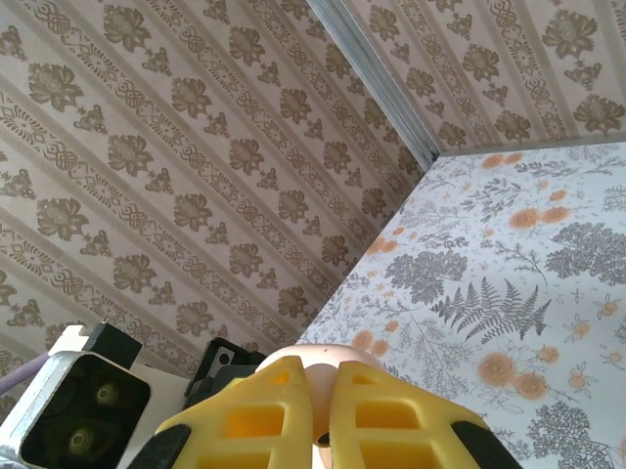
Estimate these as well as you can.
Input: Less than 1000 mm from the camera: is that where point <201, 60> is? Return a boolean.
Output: true
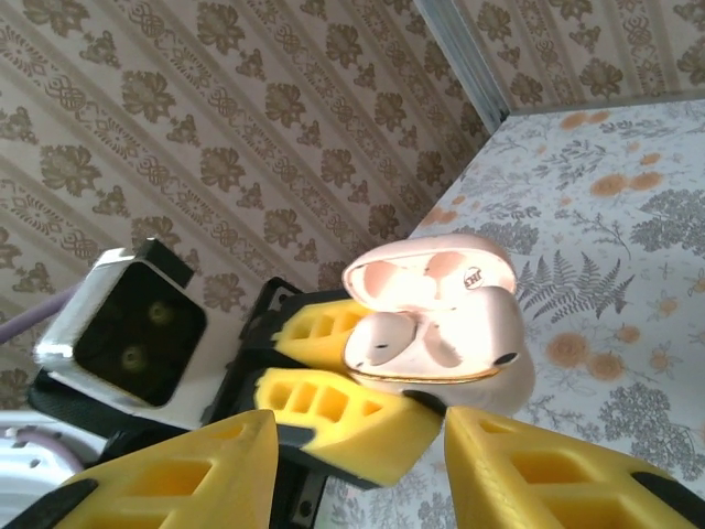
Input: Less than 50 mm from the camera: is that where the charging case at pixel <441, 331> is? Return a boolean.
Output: false
